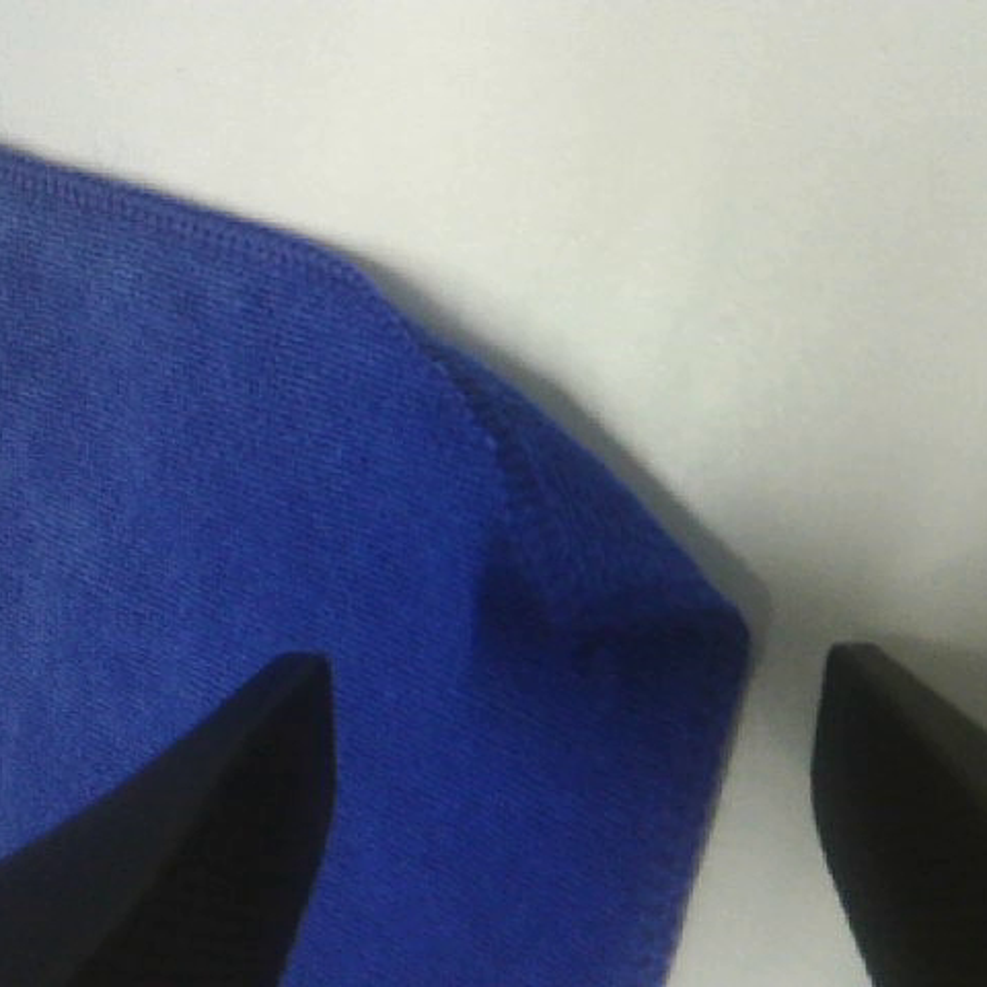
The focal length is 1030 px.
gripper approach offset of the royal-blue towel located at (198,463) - 6 cm
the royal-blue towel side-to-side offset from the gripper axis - 6 cm to the left
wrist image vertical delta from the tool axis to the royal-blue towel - 1 cm up
